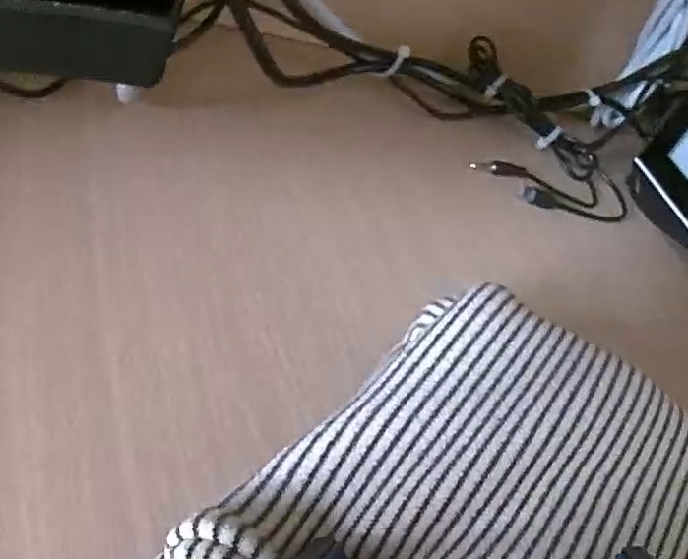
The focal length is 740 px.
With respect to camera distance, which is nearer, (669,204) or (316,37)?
(316,37)

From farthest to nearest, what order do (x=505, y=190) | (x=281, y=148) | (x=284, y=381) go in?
(x=505, y=190)
(x=281, y=148)
(x=284, y=381)

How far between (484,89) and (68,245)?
276 millimetres

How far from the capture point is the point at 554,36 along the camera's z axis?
1.437ft

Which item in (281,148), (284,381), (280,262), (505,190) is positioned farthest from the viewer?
(505,190)

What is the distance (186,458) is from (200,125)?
0.536ft

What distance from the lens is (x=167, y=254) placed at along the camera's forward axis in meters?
0.258

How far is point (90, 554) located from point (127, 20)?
0.129m

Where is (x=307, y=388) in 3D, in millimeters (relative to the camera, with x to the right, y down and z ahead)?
(-12, 35, 241)

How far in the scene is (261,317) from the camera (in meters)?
0.254

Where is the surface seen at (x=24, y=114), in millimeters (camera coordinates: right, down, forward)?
(-131, -70, 280)

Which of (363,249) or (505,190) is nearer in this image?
(363,249)

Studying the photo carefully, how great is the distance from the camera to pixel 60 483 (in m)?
0.183

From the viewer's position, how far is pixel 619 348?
1.081ft

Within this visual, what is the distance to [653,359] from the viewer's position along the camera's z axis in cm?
33.5

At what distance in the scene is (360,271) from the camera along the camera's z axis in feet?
0.960

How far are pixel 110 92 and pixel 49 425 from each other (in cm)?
16.9

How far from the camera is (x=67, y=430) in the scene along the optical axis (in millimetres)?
195

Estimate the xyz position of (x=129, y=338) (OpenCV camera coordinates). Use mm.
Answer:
(-67, 17, 226)

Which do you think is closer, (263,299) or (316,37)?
(263,299)

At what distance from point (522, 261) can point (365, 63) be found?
0.137m

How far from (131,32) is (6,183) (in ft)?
0.375

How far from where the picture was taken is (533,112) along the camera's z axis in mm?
434
